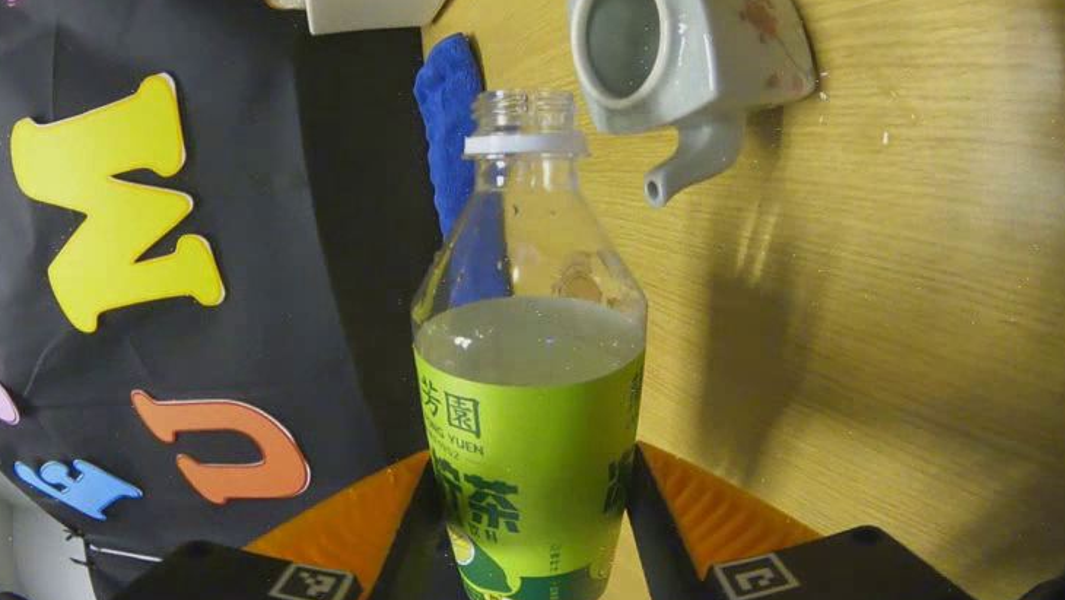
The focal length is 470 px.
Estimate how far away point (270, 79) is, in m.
0.461
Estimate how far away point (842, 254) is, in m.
0.135
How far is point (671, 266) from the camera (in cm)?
22.5
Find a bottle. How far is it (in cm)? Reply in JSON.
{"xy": [530, 307], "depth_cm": 9.5}
